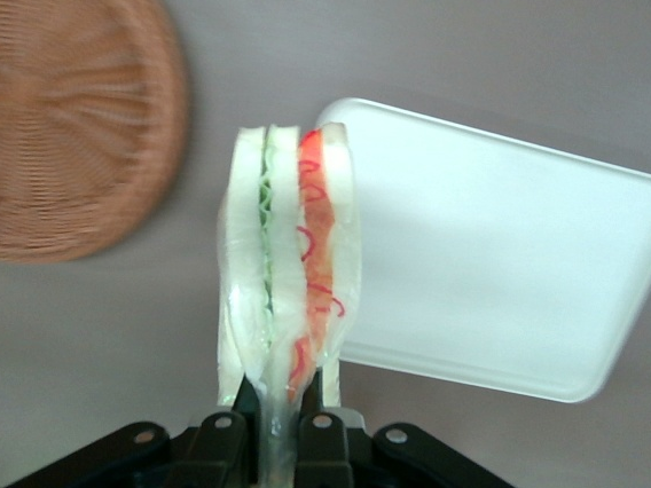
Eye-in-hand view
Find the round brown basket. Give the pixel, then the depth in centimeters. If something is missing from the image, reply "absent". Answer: 46,108, 39 cm
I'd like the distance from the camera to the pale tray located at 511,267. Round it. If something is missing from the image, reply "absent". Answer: Approximately 47 cm.
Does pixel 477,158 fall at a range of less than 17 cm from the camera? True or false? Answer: False.
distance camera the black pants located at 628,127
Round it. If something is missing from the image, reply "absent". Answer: absent
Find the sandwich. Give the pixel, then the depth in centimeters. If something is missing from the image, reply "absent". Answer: 289,274, 14 cm
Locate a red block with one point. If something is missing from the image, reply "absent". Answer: absent
